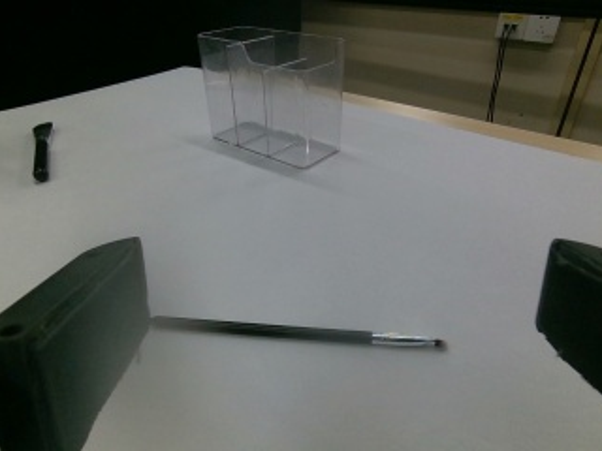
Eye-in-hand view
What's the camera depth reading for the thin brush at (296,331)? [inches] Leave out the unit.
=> 8.1
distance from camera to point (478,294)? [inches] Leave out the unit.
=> 9.0
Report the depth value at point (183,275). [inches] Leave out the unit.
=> 9.8
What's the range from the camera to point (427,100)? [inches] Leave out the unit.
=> 59.9
